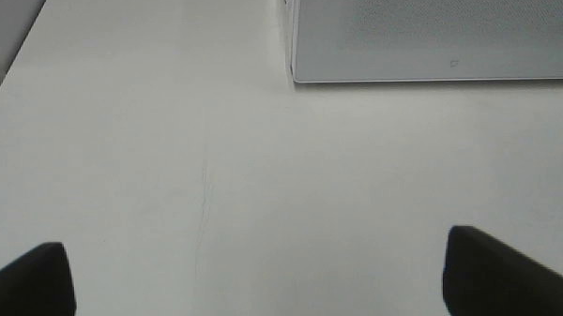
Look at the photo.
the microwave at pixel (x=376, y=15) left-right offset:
right: 12.3 cm
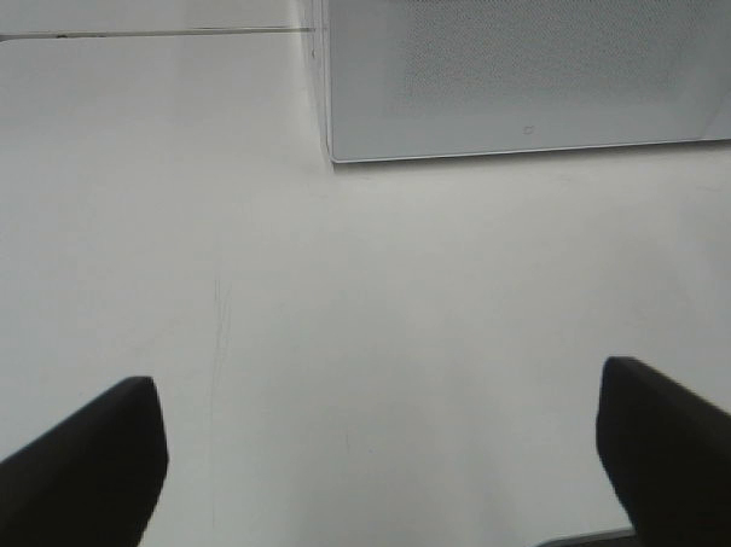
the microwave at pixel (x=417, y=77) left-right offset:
right: 3.1 cm
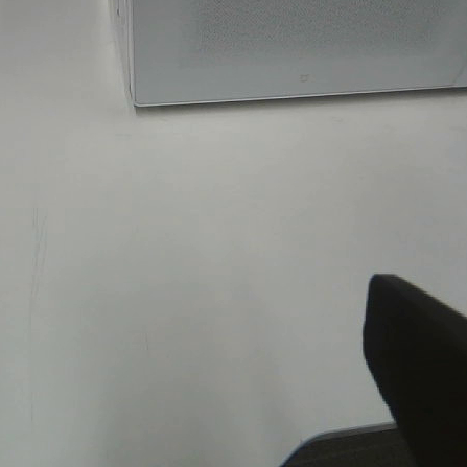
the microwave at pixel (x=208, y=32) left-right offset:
right: 3.1 cm
